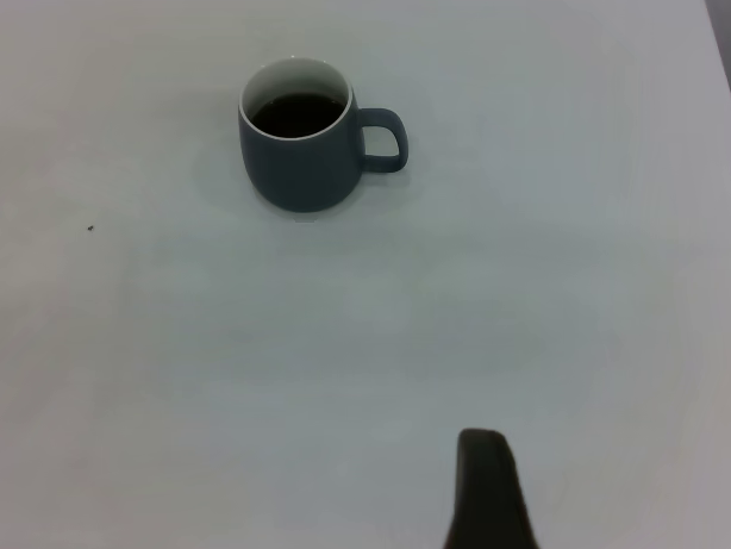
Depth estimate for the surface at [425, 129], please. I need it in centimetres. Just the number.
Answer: 60.1
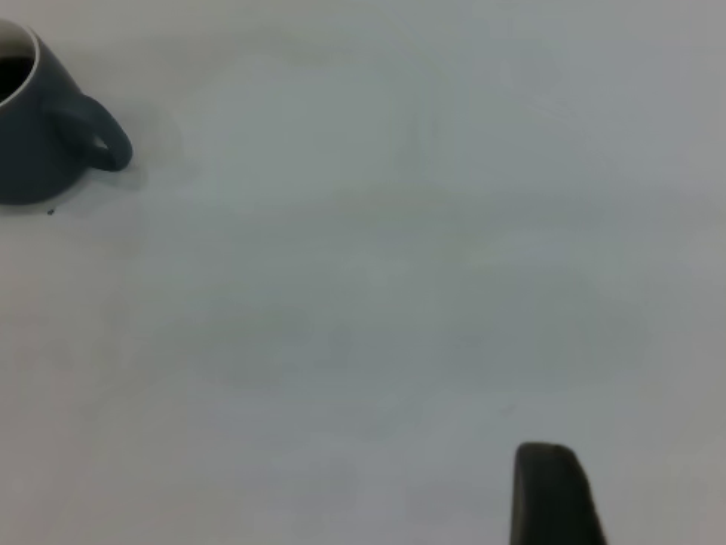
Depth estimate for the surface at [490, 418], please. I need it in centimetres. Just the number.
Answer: 48.4
